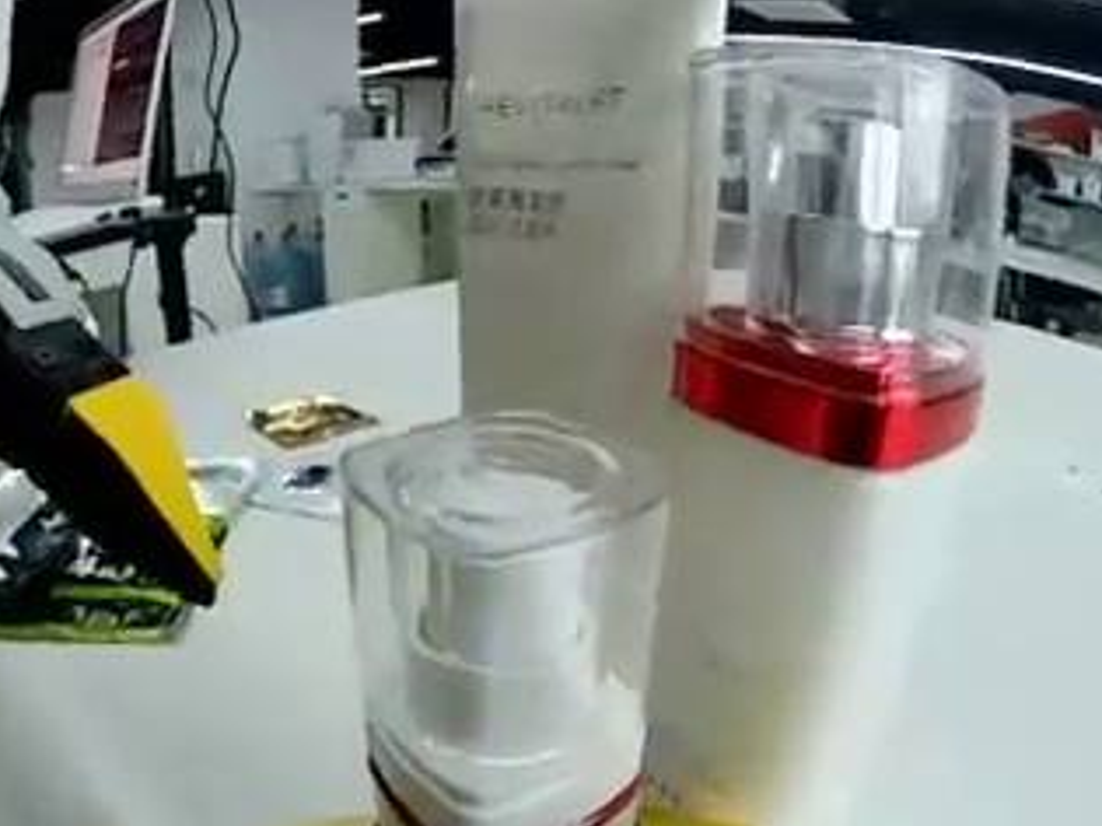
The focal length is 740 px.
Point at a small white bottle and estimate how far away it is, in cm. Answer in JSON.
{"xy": [502, 530], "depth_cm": 6.3}
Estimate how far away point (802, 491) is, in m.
0.082
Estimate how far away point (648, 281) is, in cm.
10.9
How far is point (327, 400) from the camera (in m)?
0.473
